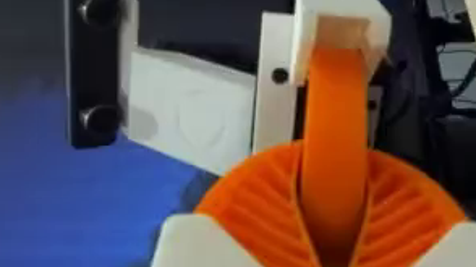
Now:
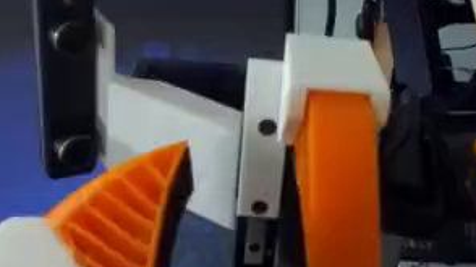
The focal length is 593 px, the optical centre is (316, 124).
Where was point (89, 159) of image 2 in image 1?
[112, 131]
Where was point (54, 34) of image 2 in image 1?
[82, 8]
